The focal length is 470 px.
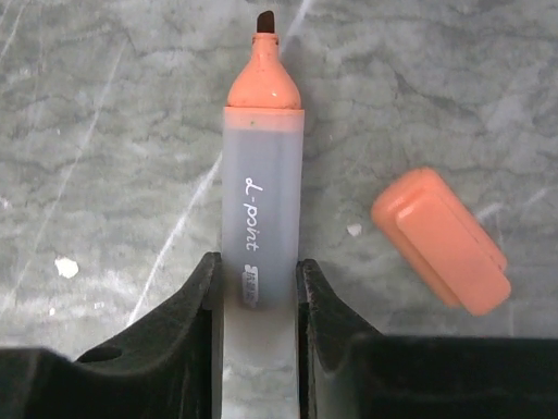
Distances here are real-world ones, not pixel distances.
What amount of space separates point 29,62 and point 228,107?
0.069 metres

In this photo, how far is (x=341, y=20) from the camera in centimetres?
14.0

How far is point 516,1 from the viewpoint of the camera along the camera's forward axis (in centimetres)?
13.6

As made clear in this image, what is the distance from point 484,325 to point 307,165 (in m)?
0.081

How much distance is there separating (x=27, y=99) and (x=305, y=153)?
8.9cm

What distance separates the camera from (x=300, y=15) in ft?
0.461

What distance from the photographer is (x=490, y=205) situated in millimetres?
149

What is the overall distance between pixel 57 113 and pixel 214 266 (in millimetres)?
72

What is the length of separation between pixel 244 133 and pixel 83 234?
0.070 metres

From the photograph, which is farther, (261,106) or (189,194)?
(189,194)

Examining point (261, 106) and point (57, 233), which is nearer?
point (261, 106)

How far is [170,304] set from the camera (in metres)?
0.104

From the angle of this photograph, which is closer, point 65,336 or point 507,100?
point 507,100

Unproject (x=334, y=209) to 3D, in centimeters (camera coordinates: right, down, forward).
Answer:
(1.8, 0.0, 15.2)

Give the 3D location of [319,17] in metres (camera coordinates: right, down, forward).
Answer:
(0.012, -0.057, 0.140)

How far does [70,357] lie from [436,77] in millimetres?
157

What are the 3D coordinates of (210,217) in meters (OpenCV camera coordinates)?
(-0.022, 0.002, 0.154)

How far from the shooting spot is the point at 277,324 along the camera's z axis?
0.142m

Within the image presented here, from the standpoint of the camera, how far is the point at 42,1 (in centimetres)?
14.4

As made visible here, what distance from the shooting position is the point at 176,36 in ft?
0.471

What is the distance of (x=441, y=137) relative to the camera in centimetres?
14.5
